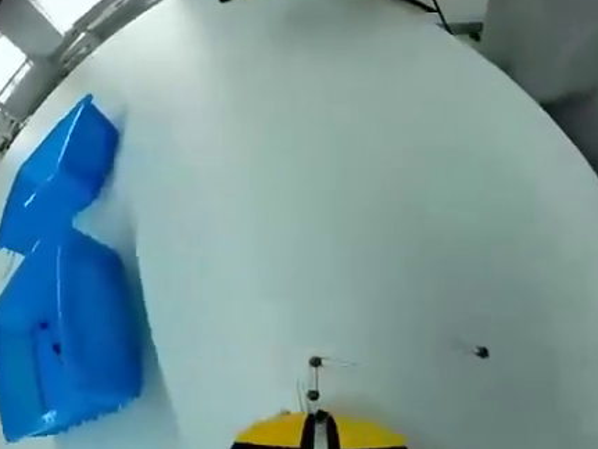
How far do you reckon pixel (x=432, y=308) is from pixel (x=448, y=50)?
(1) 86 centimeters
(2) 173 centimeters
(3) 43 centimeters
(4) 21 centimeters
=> (4)
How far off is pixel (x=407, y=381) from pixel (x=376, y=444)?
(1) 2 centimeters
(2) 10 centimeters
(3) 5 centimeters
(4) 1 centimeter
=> (3)
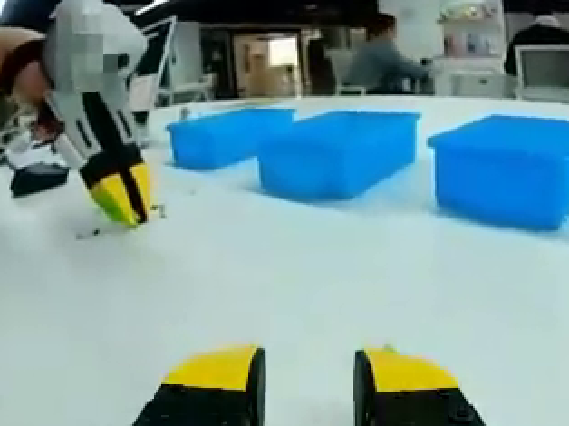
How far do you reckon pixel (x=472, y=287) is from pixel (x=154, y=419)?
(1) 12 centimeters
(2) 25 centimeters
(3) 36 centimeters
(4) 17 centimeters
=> (4)
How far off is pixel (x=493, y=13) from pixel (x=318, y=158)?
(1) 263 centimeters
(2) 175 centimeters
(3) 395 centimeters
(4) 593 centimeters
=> (3)
